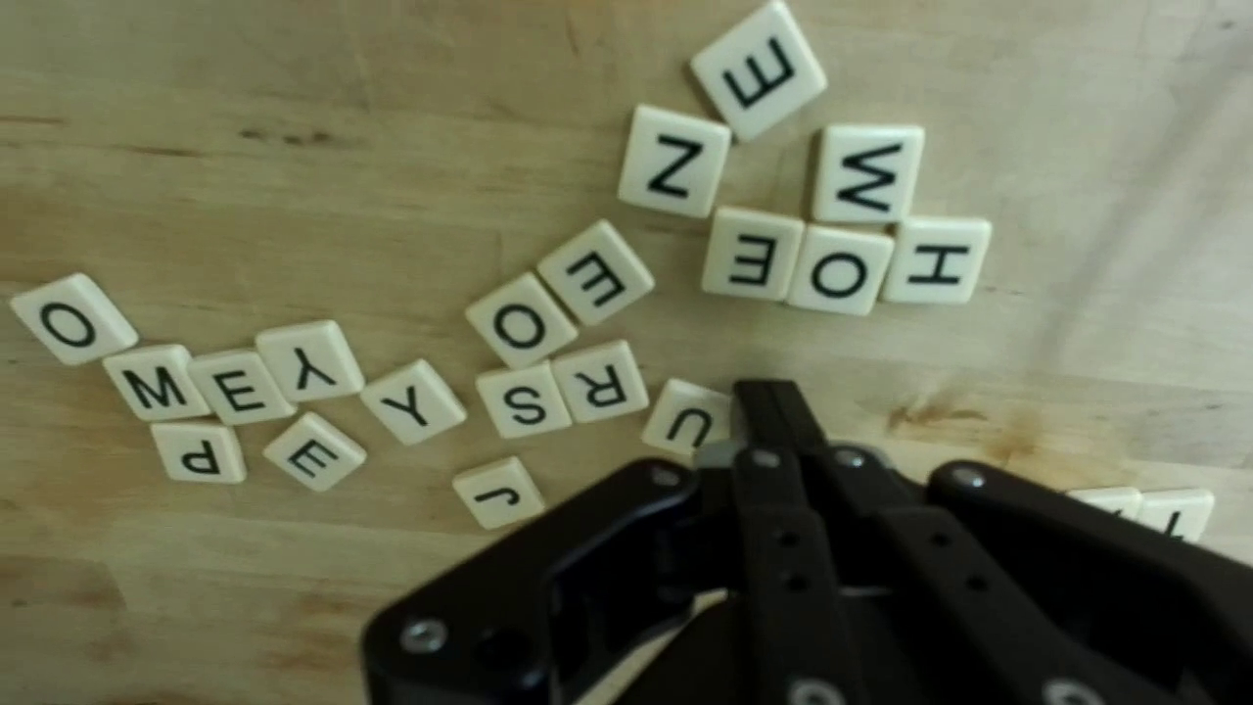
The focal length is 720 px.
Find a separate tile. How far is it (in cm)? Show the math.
Location: (759, 70)
Endpoints: (714, 102), (806, 41)
Apparent size = sqrt((806 - 714)^2 + (102 - 41)^2) = 110 px
Physical size: about 1.9 cm
Distance from the camera = focal length * physical size / apparent size = 720 * 1.9 / 110 = 12.4 cm
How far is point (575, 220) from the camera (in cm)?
15.0
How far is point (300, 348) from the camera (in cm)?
16.3
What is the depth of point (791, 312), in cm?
16.1
